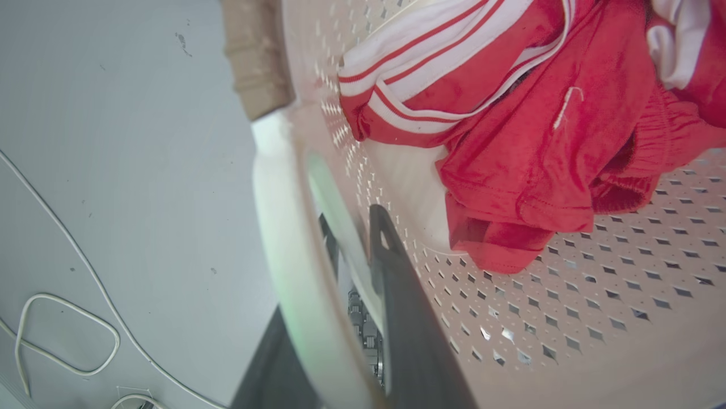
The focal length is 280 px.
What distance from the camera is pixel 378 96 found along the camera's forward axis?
202 millimetres

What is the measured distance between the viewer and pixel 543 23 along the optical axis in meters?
0.19

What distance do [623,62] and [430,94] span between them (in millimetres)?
132

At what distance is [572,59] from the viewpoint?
0.19 metres

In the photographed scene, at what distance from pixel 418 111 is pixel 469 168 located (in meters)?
0.06

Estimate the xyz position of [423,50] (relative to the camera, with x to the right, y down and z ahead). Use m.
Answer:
(0.043, -0.101, 0.192)

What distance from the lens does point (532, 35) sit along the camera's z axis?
190 mm

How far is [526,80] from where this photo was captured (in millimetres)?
201

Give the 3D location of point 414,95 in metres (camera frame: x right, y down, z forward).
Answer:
(0.039, -0.074, 0.205)

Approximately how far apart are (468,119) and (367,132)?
7.9cm

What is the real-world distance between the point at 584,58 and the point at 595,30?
1.9cm

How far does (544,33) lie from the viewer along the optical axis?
189 mm

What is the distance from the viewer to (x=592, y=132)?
19.6 centimetres

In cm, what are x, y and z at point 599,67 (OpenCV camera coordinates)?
(16.7, -9.0, 18.8)

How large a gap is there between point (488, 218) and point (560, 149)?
0.240 feet

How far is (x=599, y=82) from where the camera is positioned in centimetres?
19.0

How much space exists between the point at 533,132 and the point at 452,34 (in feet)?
0.31

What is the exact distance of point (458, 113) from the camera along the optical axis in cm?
20.7
